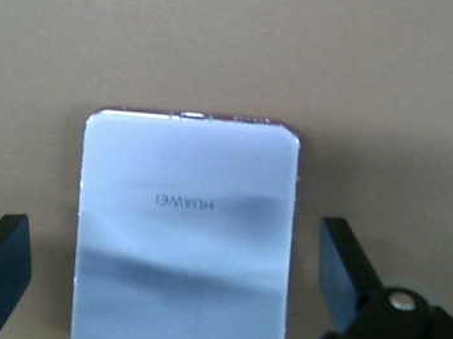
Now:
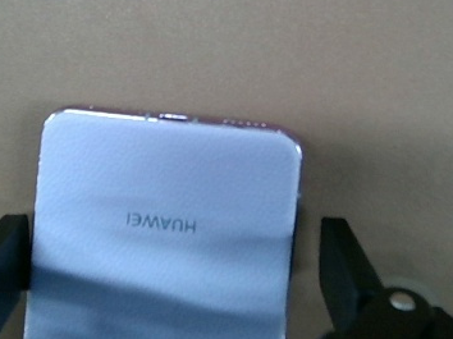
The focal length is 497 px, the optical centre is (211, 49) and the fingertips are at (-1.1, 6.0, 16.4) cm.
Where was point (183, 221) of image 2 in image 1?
[203, 200]
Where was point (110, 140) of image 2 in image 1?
[141, 134]
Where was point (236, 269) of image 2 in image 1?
[246, 242]
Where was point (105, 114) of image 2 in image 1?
[136, 113]
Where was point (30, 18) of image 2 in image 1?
[70, 34]
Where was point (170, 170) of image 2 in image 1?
[191, 159]
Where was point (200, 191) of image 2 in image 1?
[216, 175]
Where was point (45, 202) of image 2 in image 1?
[88, 187]
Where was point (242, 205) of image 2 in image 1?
[251, 188]
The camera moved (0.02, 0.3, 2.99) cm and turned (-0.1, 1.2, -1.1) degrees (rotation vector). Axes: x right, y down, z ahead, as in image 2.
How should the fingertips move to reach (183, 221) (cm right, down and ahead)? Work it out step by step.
Same point in image 1: (203, 200)
Lens distortion: small
With the camera's turn undone = (203, 200) rotated by (0.1, -1.2, 1.1) degrees = (190, 199)
Shift in y = 199 - 221 = -22 px
Pixels from centre = 199 - 49 = 150 px
Depth = (focal length * move down - pixels from centre * move ahead) / shift = (497 * 0.3 - 150 * 2.99) / (-22) = (149.1 - 448.5) / (-22) = -299.4 / (-22) = 13.6 cm
Right of the camera = (x - centre x) * depth / focal length = (183 - 211) * 13.6 / 497 = -0.8 cm
Down from the camera = (y - centre y) * depth / focal length = (221 - 49) * 13.6 / 497 = 4.7 cm
From the fingertips = (right, down, depth) - fingertips = (-0.8, 4.7, 13.6) - (-1.1, 6.0, 16.4) = (0.3, -1.3, -2.8) cm
Between the fingers? maybe
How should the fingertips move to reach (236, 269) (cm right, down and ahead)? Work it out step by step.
Same point in image 1: (246, 242)
Lens distortion: small
With the camera's turn undone = (246, 242) rotated by (0.1, -1.2, 1.1) degrees = (232, 241)
Shift in y = 241 - 269 = -28 px
Pixels from centre = 241 - 49 = 192 px
Depth = (focal length * move down - pixels from centre * move ahead) / shift = (497 * 0.3 - 192 * 2.99) / (-28) = (149.1 - 574.08) / (-28) = -424.98 / (-28) = 15.2 cm
Right of the camera = (x - centre x) * depth / focal length = (236 - 211) * 15.2 / 497 = 0.8 cm
Down from the camera = (y - centre y) * depth / focal length = (269 - 49) * 15.2 / 497 = 6.7 cm
From the fingertips = (right, down, depth) - fingertips = (0.8, 6.7, 15.2) - (-1.1, 6.0, 16.4) = (1.9, 0.7, -1.2) cm
Between the fingers? yes
